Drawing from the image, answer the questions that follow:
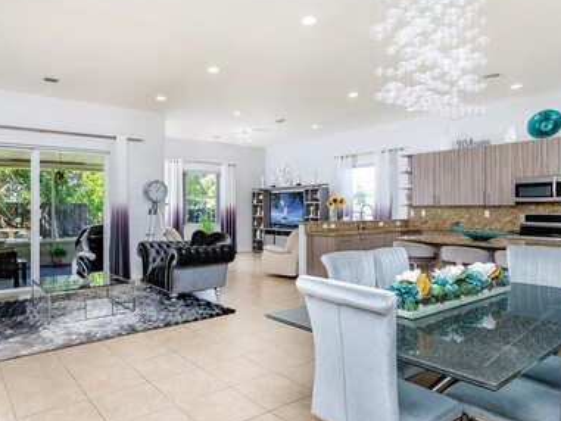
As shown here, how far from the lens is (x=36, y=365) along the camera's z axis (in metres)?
3.03

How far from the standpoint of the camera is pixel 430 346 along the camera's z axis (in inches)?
70.2

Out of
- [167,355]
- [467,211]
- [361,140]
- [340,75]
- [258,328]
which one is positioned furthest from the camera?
[361,140]

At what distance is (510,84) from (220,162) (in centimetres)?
620

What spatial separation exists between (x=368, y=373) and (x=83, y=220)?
5827 mm

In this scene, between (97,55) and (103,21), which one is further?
(97,55)

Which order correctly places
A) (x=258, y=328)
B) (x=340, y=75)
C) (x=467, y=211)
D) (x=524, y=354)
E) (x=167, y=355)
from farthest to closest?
(x=467, y=211), (x=340, y=75), (x=258, y=328), (x=167, y=355), (x=524, y=354)

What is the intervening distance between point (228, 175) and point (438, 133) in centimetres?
476

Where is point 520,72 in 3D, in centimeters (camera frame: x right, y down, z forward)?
(284, -166, 538)

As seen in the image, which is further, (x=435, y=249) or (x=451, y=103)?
(x=435, y=249)

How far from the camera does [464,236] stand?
6.14 meters

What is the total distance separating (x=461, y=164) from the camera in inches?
271

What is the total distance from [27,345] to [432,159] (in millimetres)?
6417

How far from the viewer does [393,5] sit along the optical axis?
11.4 ft

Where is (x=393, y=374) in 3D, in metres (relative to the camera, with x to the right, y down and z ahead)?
(0.40, 0.59, 1.55)

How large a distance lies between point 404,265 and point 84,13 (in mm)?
3346

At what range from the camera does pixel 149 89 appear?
5.47 metres

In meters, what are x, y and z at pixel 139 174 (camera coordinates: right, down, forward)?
(-2.41, -0.61, 6.65)

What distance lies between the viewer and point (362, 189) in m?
8.96

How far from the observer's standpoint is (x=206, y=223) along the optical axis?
33.0 feet

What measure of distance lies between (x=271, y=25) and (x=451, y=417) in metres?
3.24

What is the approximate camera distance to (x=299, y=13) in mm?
3510

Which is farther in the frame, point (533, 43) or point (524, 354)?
point (533, 43)
